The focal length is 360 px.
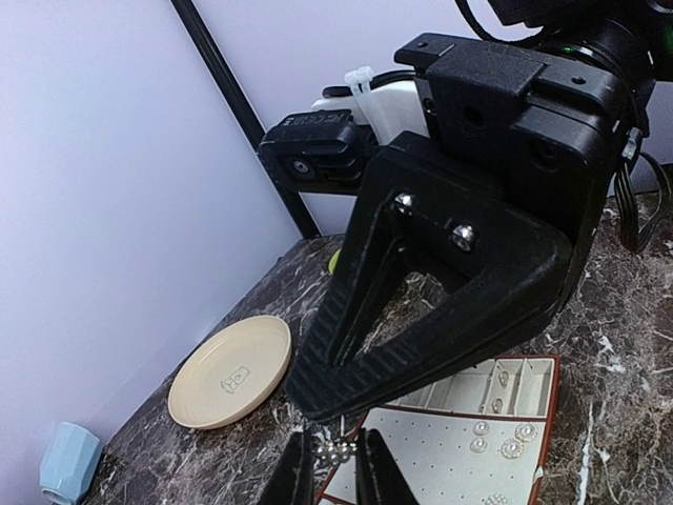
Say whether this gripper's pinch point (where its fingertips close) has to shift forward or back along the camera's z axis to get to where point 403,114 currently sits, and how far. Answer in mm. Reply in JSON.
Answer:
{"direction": "forward", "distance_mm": 41}

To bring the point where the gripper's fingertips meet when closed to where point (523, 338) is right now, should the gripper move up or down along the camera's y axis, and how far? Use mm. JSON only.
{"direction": "up", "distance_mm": 29}

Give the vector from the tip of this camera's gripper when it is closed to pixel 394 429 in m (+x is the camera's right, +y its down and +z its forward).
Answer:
(0.051, 0.085, 0.167)

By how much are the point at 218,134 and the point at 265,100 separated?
12.5 centimetres

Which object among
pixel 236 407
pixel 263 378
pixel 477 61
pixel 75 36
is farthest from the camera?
pixel 75 36

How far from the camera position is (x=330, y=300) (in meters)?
0.102

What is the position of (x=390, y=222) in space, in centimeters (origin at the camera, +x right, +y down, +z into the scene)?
(1.9, -1.0, 10.8)

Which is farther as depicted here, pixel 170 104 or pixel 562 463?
pixel 170 104

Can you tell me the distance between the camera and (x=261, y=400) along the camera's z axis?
378 millimetres

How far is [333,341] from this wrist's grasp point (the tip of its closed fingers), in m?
0.031

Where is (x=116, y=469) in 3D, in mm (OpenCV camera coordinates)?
(-298, 304, 385)

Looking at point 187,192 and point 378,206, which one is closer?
point 378,206

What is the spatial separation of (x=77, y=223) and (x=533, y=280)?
24.60 inches

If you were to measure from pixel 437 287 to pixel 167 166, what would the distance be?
1.717ft

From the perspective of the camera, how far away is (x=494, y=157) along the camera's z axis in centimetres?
8.1

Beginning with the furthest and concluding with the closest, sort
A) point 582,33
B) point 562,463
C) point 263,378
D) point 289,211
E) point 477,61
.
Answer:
1. point 289,211
2. point 263,378
3. point 562,463
4. point 582,33
5. point 477,61

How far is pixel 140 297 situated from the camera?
1.857 ft

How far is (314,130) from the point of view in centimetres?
14.5

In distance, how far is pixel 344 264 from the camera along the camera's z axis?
0.104 metres

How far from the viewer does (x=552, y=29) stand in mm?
104

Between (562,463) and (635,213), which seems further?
(562,463)

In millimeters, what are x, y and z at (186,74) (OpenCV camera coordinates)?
(-298, -379, 658)

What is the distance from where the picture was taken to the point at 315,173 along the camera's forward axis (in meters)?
0.159

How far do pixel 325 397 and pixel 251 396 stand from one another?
35.5cm

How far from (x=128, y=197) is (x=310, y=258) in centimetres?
35.8

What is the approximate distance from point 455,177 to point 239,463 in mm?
356

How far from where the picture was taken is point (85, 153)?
0.506 m
